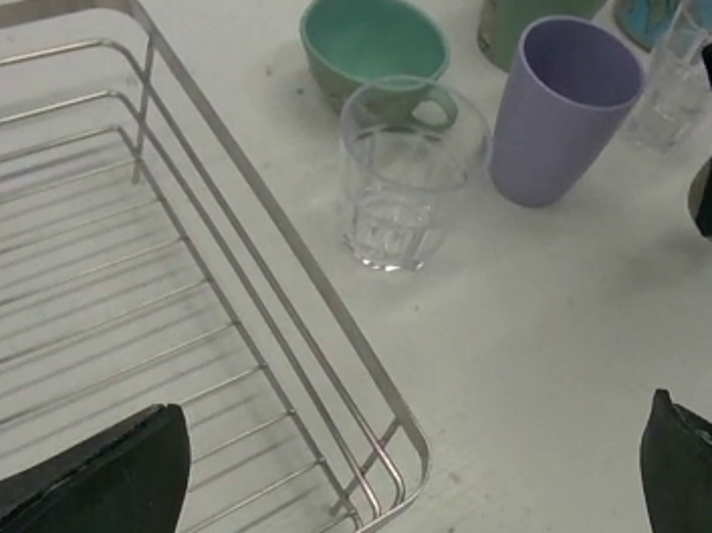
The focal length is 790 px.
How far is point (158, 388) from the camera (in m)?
0.41
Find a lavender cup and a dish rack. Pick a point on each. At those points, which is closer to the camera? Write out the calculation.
Lavender cup: pixel (561, 65), depth: about 49.3 cm
Dish rack: pixel (41, 247), depth: about 43.5 cm
Depths: 43.5 < 49.3
Closer to the camera: dish rack
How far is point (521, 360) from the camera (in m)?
0.47
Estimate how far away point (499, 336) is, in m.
0.47
